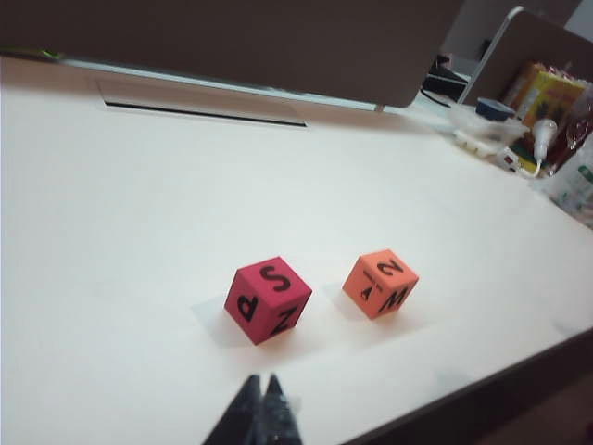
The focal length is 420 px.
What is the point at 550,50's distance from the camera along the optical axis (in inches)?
47.58

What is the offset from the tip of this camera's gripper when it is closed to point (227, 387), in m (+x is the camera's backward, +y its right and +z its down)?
(-0.236, -0.051, 0.090)

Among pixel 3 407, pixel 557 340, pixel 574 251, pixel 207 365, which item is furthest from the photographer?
pixel 574 251

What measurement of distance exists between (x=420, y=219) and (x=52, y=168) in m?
0.517

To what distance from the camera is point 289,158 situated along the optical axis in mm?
700

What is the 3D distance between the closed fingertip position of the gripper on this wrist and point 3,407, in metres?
0.263

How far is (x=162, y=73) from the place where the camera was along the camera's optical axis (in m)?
0.795

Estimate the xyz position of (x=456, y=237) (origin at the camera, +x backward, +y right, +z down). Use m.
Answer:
(-0.674, 0.243, 0.023)

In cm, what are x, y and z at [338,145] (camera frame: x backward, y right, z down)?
(-82.0, 6.7, -15.3)

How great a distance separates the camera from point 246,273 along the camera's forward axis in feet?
1.199

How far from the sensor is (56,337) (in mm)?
316

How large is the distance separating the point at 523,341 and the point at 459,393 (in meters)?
0.154

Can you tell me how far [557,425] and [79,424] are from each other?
145.3cm

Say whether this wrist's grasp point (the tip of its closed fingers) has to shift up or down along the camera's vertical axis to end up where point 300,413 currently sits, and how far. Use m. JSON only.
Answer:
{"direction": "down", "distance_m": 0.112}

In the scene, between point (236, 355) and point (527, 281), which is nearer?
point (236, 355)

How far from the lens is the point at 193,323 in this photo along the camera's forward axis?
36.9cm

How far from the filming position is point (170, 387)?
31.4 cm

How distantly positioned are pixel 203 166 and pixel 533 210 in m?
0.701

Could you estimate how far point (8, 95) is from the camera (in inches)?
21.98

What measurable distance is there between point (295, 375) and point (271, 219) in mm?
228

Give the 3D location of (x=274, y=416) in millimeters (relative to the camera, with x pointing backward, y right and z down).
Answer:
(-82, -6, 37)

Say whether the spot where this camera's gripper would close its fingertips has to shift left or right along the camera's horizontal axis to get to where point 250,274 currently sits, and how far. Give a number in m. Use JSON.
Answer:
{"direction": "left", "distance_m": 0.037}

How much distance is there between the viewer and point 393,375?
398mm

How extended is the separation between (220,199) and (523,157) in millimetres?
976

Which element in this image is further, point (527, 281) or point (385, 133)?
point (385, 133)

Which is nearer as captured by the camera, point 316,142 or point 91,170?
point 91,170

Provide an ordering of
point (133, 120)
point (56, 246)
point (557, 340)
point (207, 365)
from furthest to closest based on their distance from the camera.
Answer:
point (133, 120), point (557, 340), point (56, 246), point (207, 365)
